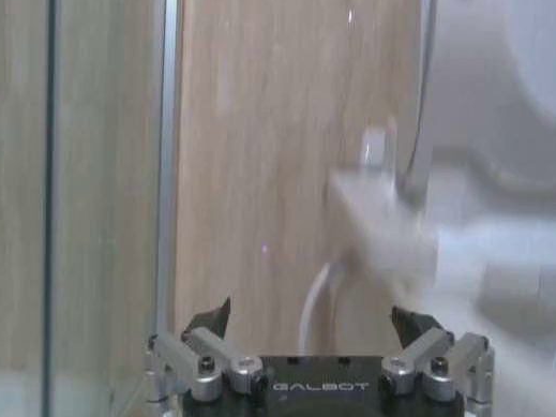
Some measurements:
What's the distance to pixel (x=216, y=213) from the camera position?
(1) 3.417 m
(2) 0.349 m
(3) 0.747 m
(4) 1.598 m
(3) 0.747 m
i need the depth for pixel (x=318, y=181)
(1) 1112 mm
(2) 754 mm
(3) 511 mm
(2) 754 mm
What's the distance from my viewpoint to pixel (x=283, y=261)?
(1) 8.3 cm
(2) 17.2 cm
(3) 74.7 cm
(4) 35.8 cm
(3) 74.7 cm
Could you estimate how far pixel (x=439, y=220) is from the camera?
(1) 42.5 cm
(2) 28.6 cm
(1) 42.5 cm
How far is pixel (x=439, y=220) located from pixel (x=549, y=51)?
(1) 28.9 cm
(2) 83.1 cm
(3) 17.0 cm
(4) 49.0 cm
(1) 28.9 cm
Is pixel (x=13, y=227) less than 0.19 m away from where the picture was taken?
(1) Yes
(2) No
(2) No
